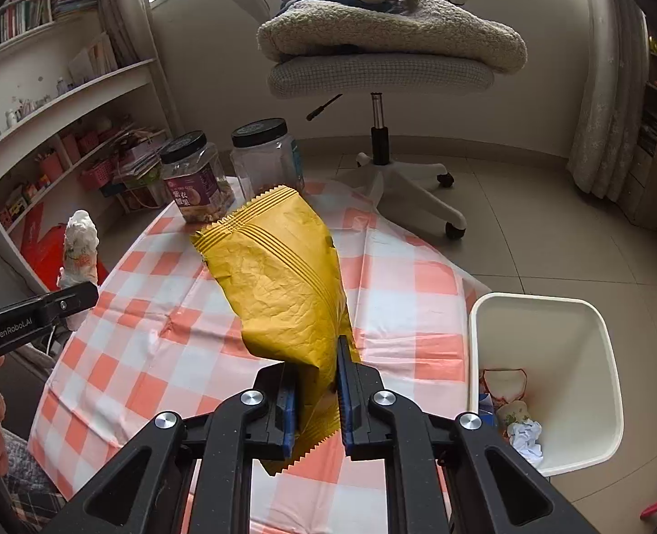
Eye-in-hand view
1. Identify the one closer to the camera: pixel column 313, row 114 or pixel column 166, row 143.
Pixel column 313, row 114
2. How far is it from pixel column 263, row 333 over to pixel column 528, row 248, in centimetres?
About 89.8 centimeters
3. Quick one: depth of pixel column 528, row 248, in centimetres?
About 70.5 centimeters
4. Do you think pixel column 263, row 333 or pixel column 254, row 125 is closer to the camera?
Pixel column 263, row 333
